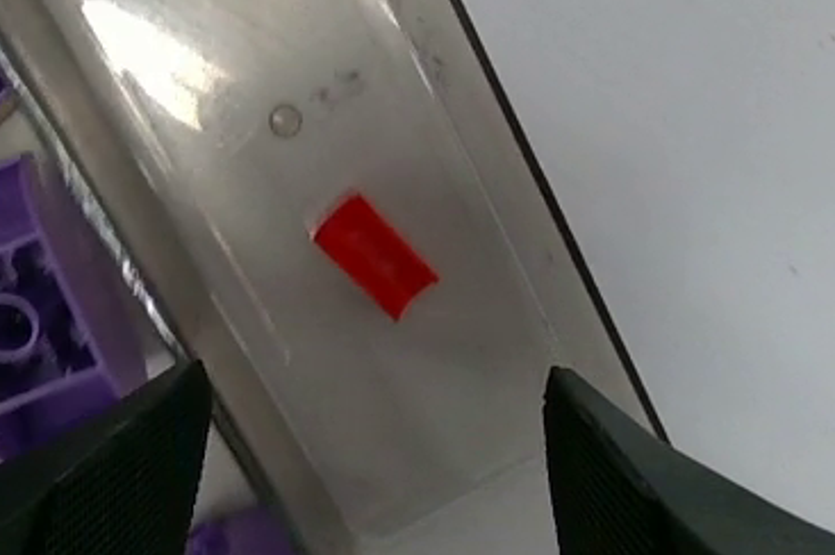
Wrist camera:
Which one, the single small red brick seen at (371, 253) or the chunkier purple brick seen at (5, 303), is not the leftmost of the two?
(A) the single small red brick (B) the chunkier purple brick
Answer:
A
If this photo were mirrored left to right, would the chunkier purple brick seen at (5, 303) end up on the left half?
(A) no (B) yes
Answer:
A
